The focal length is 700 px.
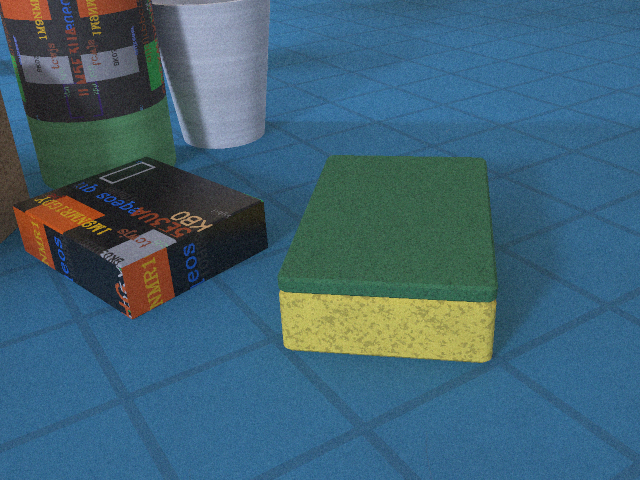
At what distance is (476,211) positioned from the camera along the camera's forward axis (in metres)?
0.27

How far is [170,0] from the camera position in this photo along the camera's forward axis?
430 mm

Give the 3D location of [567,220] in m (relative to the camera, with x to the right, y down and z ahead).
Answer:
(0.114, -0.009, 0.323)

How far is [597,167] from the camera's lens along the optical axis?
374mm

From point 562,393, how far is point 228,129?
0.27 meters

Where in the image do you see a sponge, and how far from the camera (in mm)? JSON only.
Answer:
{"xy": [394, 261], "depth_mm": 237}

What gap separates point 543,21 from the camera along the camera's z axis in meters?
0.69

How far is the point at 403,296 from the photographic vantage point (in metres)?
0.23

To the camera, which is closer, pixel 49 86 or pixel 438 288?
pixel 438 288

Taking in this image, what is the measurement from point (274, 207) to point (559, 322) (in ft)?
0.50

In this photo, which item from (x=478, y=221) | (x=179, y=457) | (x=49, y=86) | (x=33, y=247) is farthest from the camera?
(x=49, y=86)

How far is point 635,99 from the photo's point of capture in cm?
47.0

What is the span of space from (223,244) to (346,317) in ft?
0.26

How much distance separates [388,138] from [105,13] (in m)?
0.18

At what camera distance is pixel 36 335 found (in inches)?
10.36

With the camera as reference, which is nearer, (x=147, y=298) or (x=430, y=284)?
(x=430, y=284)

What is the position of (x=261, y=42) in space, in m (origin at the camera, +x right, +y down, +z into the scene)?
(-0.034, -0.115, 0.408)

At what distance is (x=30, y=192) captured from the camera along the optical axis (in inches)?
15.06
